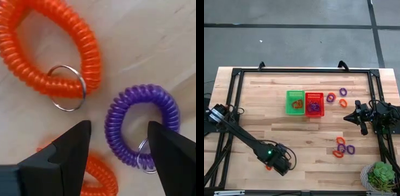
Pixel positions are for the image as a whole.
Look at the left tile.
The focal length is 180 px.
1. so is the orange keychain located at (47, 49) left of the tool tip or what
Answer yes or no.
yes
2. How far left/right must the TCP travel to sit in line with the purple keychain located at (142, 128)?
1.3 centimetres right
